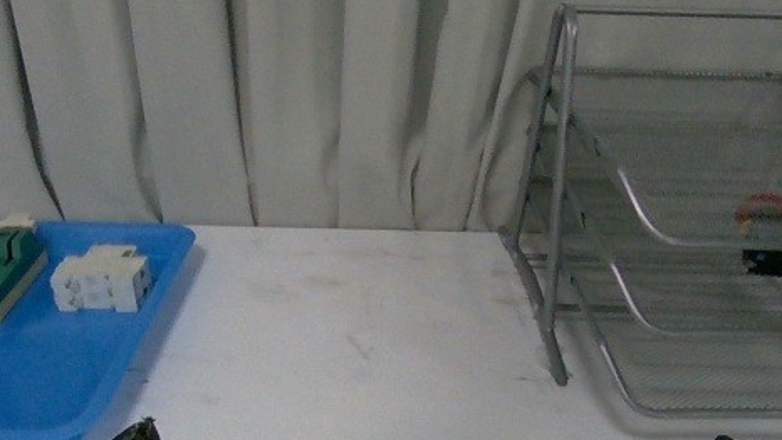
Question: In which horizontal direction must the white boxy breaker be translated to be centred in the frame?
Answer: Right

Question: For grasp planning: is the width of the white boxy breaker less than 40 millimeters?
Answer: No

